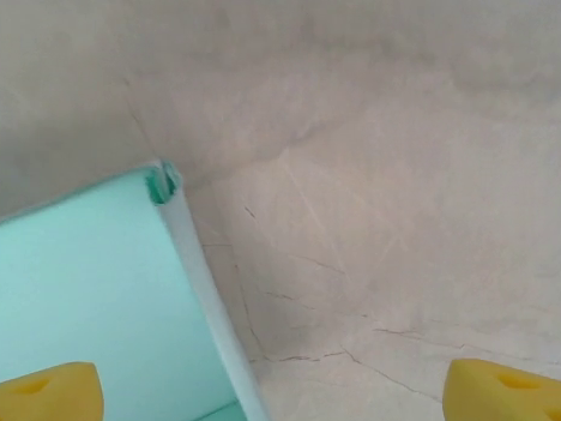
Query: Find the depth of pixel [483, 58]. Measure in millimeters. Format: JSON
Result: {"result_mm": 182}
Query: Give me the difference in range between pixel [392, 272] and pixel [179, 317], the first being farther. Measure in millimeters. Format: JSON
Result: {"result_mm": 27}
Query: Pixel [483, 58] from pixel [137, 209], distance (millimeters)? Format: JSON
Result: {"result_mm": 141}
